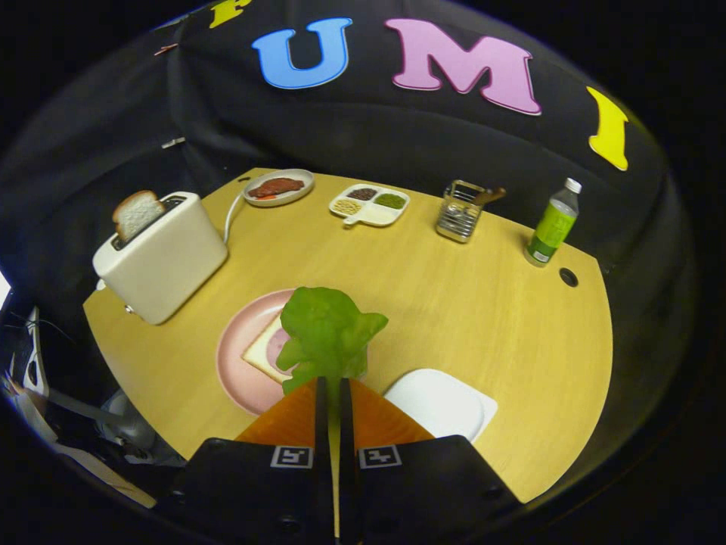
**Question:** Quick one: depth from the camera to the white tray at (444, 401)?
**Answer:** Close to 24.6 centimetres.

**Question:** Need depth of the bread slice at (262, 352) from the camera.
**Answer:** 26.5 centimetres from the camera.

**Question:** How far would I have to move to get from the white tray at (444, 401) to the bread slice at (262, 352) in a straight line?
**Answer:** Roughly 22.9 centimetres in a straight line.

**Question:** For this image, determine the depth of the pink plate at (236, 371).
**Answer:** 25.8 centimetres, roughly.

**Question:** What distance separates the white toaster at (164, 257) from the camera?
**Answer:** Around 29.3 centimetres.

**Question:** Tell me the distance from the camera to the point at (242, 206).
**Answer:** Approximately 58.0 centimetres.

